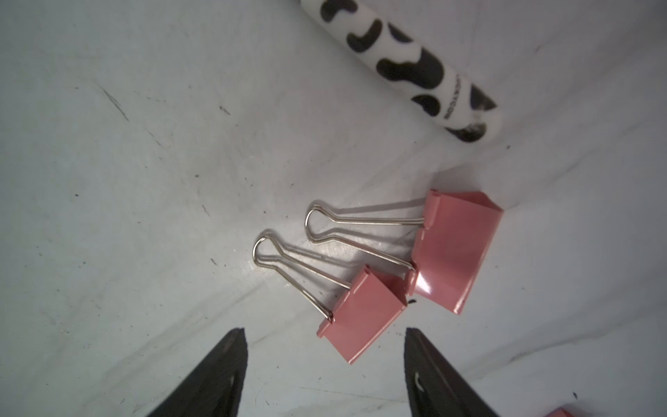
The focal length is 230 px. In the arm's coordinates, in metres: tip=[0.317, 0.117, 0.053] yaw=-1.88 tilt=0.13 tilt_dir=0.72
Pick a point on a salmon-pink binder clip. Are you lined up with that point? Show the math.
Salmon-pink binder clip: pixel (371, 304)
Where the gripper would land: (334, 283)
Gap right in the picture ≈ 0.020 m
Gap up in the picture ≈ -0.002 m
Picture right, in the arm's axes = (cos(yaw), sin(yaw)) = (cos(-1.88), sin(-1.88)) = (-0.304, -0.953)
Picture up, in the arm's axes = (-sin(yaw), cos(yaw)) = (0.953, -0.304)
Move = gap right × picture right + gap up × picture up = 0.020 × (-0.304, -0.953) + (-0.002) × (0.953, -0.304) = (-0.008, -0.018) m
Goal = tip + move = (0.317, 0.117) + (-0.008, -0.018) = (0.309, 0.099) m
Distance to move = √((-0.008)² + (-0.018)²) = 0.01970 m
Lined up (within 0.02 m)? 0.01970 < 0.02, so yes
